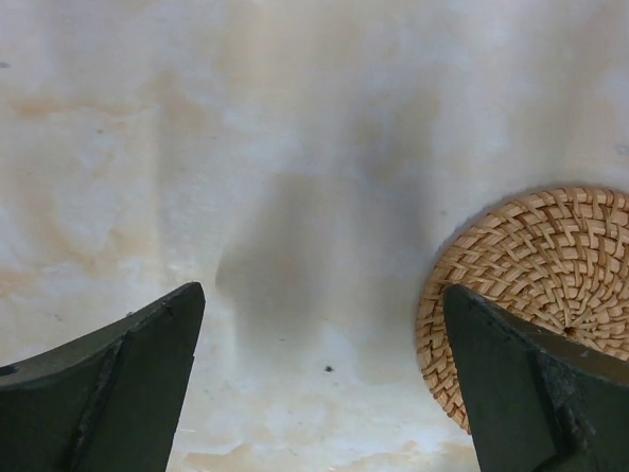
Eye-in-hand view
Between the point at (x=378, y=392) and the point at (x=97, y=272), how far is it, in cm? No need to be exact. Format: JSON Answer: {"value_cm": 12}
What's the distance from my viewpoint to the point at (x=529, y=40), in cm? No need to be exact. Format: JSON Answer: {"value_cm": 13}
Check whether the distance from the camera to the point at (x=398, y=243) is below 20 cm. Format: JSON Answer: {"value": true}
